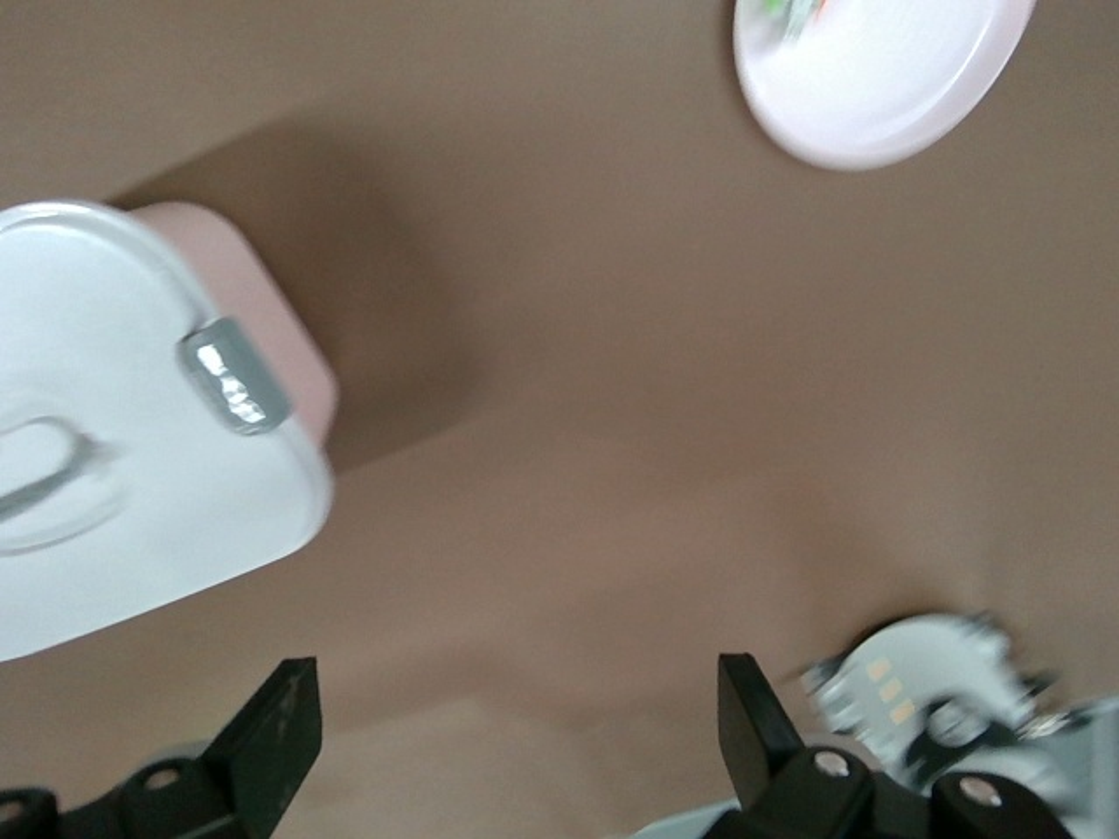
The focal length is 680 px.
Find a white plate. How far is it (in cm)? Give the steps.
Position in the image: (880, 77)
Edges: (742, 84), (990, 84)
Apparent size = 990 - 742 = 248 px
Actual size ~ 16.4 cm
Depth = focal length * actual size / apparent size = 680 * 16.4 / 248 = 45.0 cm
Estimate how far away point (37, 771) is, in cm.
75.9
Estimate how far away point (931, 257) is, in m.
0.511
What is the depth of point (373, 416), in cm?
55.9
